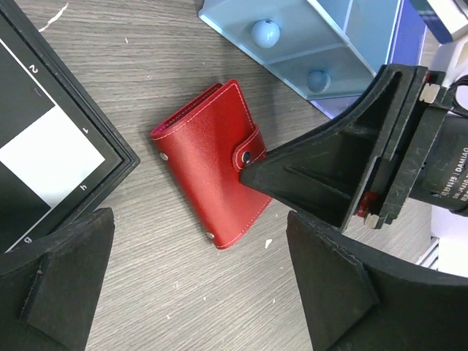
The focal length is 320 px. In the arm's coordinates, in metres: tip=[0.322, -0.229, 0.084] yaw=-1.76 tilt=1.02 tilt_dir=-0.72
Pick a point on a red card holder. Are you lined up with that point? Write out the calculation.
Red card holder: pixel (208, 140)
Going straight down, the gripper lands at: (129, 201)
Error right in the image ≈ 0.045 m
Error up in the image ≈ 0.039 m
Image right, in the arm's axes = (cos(yaw), sin(yaw)) = (cos(-1.76), sin(-1.76)) = (-0.188, -0.982)
Image up, in the arm's axes = (-sin(yaw), cos(yaw)) = (0.982, -0.188)
Move = error right × image right + error up × image up = 0.045 × (-0.188, -0.982) + 0.039 × (0.982, -0.188) = (0.030, -0.052) m
Target = tip + move = (0.322, -0.229) + (0.030, -0.052) = (0.352, -0.281) m
Distance to move = √(0.030² + (-0.052)²) = 0.060 m
Lined up (within 0.02 m)? 0.060 ≥ 0.02, so no
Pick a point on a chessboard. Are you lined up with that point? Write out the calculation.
Chessboard: pixel (14, 155)
Going straight down, the gripper lands at: (129, 201)
Error right in the image ≈ -0.067 m
Error up in the image ≈ 0.028 m
Image right, in the arm's axes = (cos(yaw), sin(yaw)) = (cos(-1.76), sin(-1.76)) = (-0.188, -0.982)
Image up, in the arm's axes = (-sin(yaw), cos(yaw)) = (0.982, -0.188)
Move = error right × image right + error up × image up = -0.067 × (-0.188, -0.982) + 0.028 × (0.982, -0.188) = (0.040, 0.061) m
Target = tip + move = (0.322, -0.229) + (0.040, 0.061) = (0.362, -0.168) m
Distance to move = √(0.040² + 0.061²) = 0.073 m
Lined up (within 0.02 m)? 0.073 ≥ 0.02, so no
